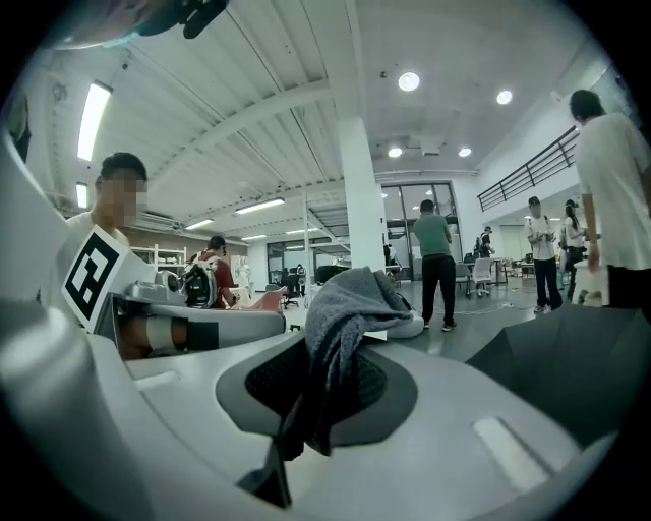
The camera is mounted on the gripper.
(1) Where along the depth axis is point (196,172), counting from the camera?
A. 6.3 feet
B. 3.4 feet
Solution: A.
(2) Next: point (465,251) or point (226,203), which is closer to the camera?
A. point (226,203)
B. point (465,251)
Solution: A.
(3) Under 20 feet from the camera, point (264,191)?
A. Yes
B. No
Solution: A.
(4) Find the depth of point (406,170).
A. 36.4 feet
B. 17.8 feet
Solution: B.
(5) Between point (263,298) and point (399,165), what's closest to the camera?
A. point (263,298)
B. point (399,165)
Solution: A.
